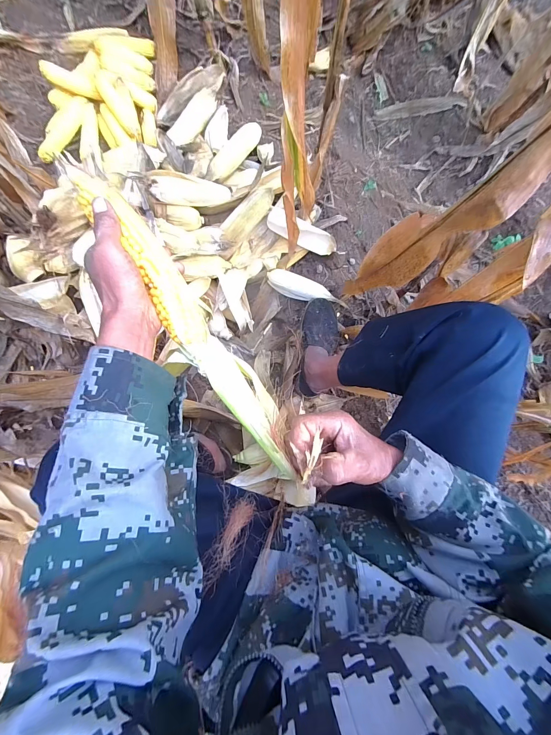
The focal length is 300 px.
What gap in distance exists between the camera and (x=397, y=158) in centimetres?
107.7

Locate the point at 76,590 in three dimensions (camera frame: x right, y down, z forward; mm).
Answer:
(-140, 157, 208)

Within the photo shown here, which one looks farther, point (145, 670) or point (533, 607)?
point (533, 607)

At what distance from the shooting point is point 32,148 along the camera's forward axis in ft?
2.913

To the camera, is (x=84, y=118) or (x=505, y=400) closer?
(x=505, y=400)

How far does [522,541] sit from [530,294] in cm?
98.9

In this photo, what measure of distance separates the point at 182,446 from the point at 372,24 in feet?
4.947

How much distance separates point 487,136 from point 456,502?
1.340 meters

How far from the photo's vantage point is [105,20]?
3.473 feet

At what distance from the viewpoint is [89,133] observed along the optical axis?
92.7cm

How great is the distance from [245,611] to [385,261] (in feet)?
1.953

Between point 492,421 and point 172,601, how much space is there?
1.392 feet

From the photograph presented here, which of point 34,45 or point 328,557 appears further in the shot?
point 34,45

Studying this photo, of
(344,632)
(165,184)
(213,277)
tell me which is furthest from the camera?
(213,277)

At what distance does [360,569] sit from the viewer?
318 millimetres

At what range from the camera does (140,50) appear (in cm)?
102.4

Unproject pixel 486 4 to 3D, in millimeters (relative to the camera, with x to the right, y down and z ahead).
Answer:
(711, -1219, 993)

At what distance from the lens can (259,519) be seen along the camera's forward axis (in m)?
0.420

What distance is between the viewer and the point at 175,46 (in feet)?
3.076

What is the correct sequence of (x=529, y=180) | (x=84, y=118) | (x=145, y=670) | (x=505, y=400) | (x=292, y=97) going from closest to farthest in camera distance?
(x=145, y=670) < (x=529, y=180) < (x=505, y=400) < (x=292, y=97) < (x=84, y=118)

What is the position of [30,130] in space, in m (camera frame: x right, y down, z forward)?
(-0.781, -0.757, 0.942)

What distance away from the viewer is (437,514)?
332mm

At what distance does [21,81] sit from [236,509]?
58.11 inches
